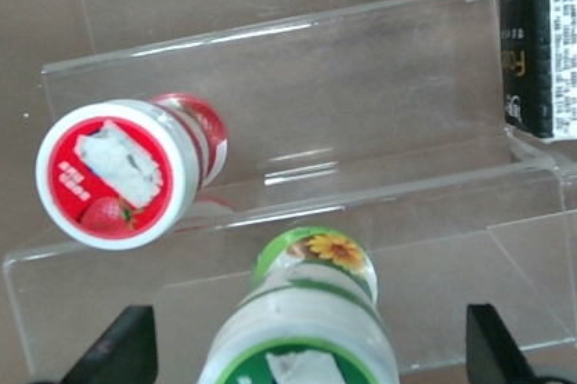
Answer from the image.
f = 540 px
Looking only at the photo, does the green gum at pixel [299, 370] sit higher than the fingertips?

nope

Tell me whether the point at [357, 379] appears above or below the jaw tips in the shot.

below

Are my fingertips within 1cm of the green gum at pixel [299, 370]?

nope

